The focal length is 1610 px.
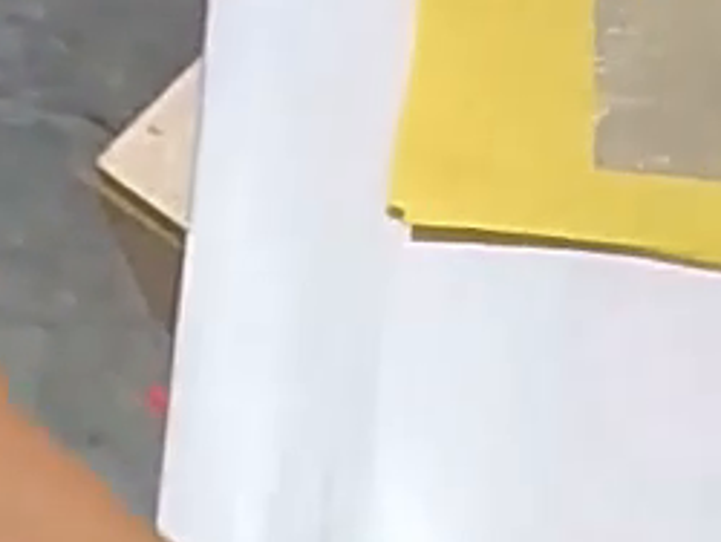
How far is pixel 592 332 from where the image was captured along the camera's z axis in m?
0.539

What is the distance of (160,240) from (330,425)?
24.5 cm

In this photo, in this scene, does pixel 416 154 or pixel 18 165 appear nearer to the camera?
pixel 416 154

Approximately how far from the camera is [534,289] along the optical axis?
54.9 cm

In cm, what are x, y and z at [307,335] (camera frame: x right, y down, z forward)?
(-1.9, 2.3, 58.5)

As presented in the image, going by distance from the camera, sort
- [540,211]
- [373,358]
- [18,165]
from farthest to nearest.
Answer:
[18,165], [373,358], [540,211]

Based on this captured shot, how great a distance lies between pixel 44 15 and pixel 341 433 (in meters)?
1.141

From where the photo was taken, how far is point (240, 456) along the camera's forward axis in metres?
0.598

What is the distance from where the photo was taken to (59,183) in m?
1.614

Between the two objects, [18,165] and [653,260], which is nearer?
[653,260]

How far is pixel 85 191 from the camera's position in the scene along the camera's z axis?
63.29 inches

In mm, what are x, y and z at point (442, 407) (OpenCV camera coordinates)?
(29, 48, 569)

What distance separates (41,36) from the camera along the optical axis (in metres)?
1.635

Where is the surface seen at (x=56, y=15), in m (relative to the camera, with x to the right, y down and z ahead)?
(-0.306, -0.258, 1.646)

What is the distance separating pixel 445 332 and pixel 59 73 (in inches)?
44.46

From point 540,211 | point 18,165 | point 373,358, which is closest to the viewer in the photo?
point 540,211

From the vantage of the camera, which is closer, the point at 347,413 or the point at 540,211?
the point at 540,211

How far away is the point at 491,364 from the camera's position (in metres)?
0.560

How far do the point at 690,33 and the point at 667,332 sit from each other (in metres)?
0.103

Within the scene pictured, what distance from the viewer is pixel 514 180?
51.7 cm

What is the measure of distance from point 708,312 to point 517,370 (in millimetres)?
72

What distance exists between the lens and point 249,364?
59.3 cm

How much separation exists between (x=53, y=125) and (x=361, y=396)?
1.094 meters
